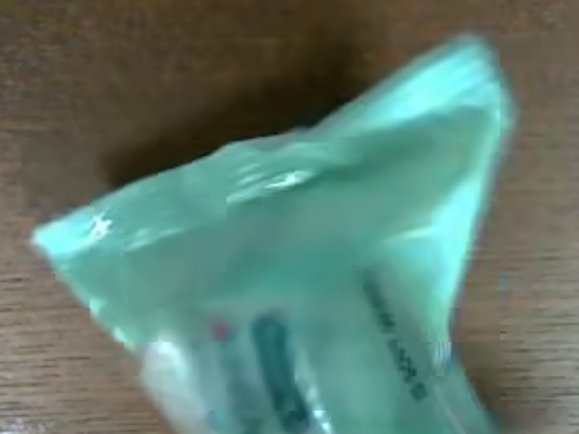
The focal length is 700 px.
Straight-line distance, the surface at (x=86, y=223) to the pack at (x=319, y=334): 0.042 meters.
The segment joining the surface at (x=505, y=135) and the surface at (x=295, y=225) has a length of 0.050 meters.
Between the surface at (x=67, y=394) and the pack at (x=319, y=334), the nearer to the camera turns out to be the pack at (x=319, y=334).
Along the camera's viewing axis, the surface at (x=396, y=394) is 0.097 meters out.
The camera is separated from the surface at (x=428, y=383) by 0.100 meters.
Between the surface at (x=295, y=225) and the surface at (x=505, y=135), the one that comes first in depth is the surface at (x=295, y=225).
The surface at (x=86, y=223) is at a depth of 0.112 meters.
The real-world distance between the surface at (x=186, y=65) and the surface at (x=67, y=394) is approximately 0.080 meters.
